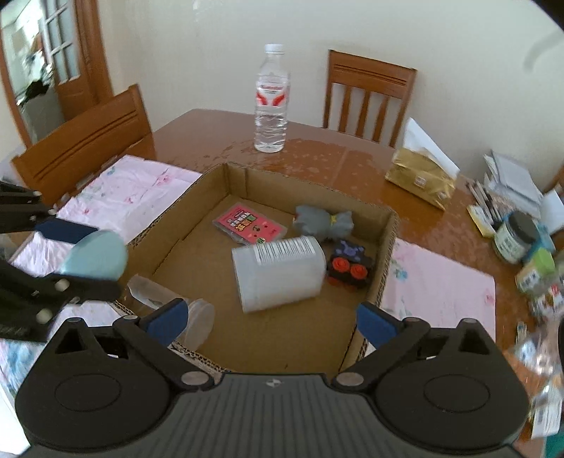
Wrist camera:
lens-to-point at (160, 49) distance	116.7 cm
farther from lens, the point at (198, 277) or the point at (211, 101)	The point at (211, 101)
depth reading for the point at (301, 121)	123.4 cm
distant one of the point at (81, 293), the point at (345, 201)	The point at (345, 201)
line length the point at (81, 293) to the point at (160, 49)	169.1 cm
lens-to-point at (359, 65) distance	87.8 cm
